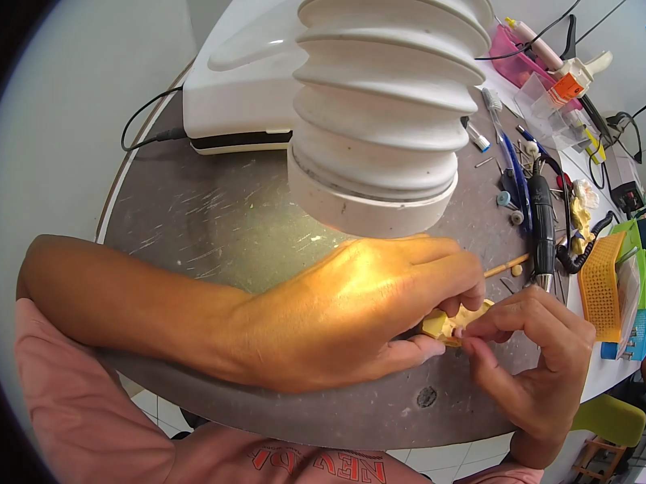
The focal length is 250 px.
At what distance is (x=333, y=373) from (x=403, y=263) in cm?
6.0

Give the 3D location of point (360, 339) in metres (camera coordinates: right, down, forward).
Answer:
(0.014, 0.039, 0.093)

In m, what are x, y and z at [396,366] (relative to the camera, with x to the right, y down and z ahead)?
(0.039, 0.069, 0.121)

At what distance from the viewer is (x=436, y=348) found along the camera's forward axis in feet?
0.428

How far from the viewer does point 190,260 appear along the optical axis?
0.524 ft

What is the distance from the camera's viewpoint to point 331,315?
0.097 meters

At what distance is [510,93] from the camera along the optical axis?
0.776 ft

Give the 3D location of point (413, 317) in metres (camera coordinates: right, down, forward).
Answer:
(0.036, 0.031, 0.092)

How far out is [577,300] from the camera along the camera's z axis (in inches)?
7.45

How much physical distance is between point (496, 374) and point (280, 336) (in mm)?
127

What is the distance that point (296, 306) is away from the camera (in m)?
0.108

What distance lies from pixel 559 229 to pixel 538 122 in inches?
6.53

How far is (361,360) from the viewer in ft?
0.345

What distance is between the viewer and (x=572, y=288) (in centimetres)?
19.0

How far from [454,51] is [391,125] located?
0.025 meters

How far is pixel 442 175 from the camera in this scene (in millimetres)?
66

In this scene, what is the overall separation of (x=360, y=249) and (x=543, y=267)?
18.9 centimetres
